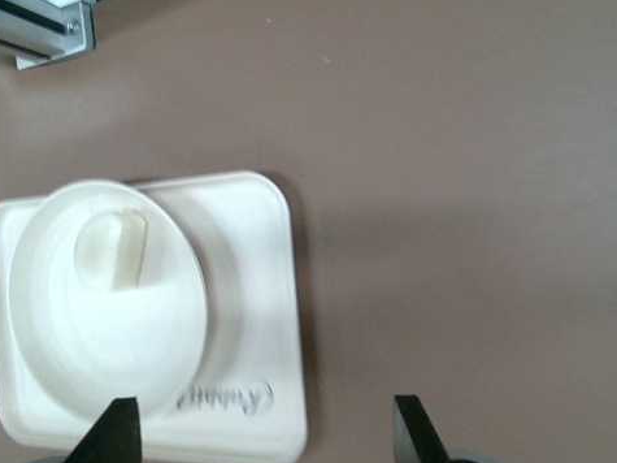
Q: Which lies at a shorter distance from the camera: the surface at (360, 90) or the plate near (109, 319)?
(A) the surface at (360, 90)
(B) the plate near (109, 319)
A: A
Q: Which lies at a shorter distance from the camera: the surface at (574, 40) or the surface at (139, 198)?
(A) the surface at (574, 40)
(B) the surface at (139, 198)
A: A
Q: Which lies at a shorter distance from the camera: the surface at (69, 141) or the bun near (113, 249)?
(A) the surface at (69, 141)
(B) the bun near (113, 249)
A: B
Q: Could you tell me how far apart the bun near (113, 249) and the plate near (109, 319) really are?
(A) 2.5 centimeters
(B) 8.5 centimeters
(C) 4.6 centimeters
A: B
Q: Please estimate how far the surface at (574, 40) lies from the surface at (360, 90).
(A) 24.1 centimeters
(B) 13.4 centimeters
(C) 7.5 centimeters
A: B
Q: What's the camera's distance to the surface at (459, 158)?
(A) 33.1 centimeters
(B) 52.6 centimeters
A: A
